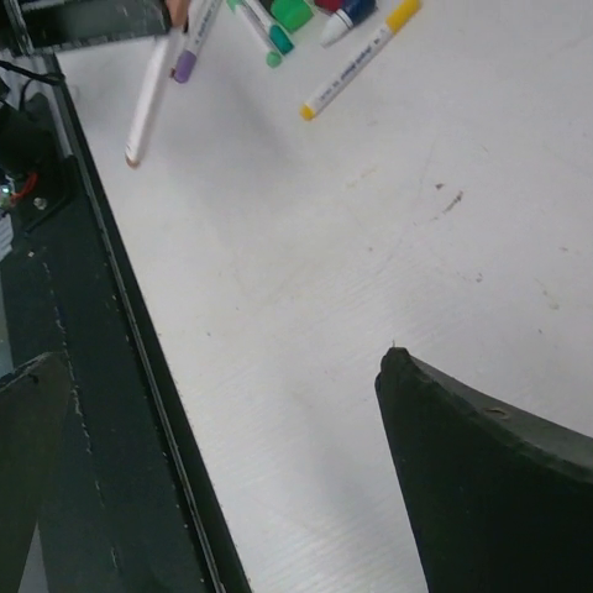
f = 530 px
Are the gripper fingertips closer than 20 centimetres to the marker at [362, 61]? nope
